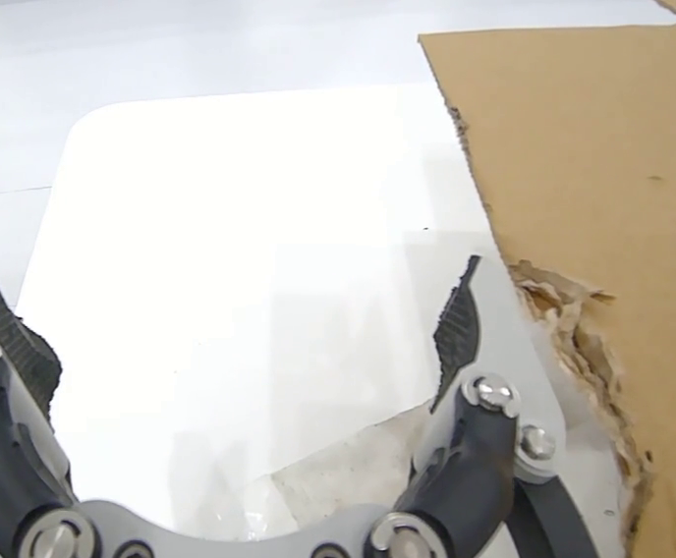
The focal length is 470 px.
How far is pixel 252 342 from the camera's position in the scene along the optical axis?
0.975 ft

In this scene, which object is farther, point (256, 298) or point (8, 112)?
point (8, 112)

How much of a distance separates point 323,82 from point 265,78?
213mm

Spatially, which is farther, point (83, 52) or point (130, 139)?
point (83, 52)

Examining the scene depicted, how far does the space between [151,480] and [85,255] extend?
6.51 inches

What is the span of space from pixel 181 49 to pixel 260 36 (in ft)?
1.098

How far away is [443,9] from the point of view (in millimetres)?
2097

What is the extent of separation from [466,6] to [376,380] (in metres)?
2.281

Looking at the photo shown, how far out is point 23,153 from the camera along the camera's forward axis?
1337 mm

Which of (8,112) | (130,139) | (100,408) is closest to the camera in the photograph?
(100,408)

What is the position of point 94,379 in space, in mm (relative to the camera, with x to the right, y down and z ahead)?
(-145, 63, 266)

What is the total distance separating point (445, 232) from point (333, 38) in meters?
1.779

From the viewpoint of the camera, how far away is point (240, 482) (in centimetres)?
25.1

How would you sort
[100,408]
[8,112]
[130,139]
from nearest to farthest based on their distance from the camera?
1. [100,408]
2. [130,139]
3. [8,112]

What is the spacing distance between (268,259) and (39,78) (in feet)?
5.977

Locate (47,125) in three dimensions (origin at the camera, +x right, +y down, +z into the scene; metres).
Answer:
(-0.991, -0.530, 1.423)

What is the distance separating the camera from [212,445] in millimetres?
259

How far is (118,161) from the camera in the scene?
1.224 feet

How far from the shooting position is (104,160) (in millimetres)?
373

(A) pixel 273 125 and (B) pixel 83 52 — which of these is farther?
(B) pixel 83 52

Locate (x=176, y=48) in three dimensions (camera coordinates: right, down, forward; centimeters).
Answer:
(-63.5, -93.5, 175.2)

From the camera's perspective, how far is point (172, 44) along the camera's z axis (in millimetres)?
1767

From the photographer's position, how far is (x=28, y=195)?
1240 millimetres
